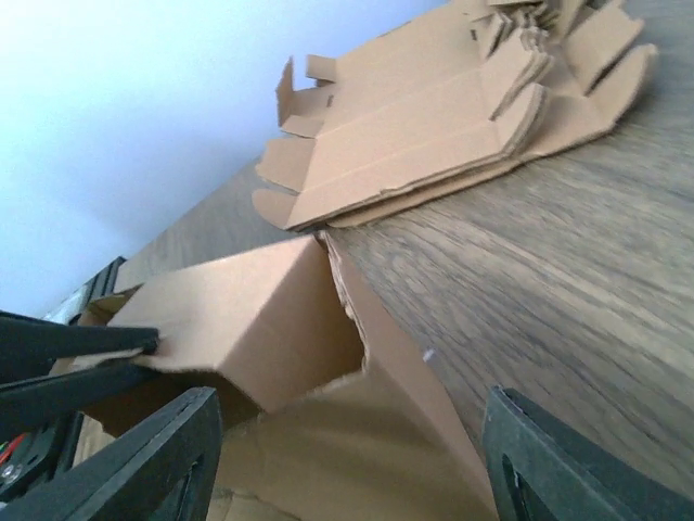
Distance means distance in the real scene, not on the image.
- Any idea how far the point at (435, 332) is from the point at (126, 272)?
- 51.7cm
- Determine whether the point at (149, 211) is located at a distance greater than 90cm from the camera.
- no
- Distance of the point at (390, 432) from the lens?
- 11.0cm
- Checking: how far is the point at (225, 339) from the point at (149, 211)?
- 62.8cm
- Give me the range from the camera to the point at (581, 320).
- 18.1cm
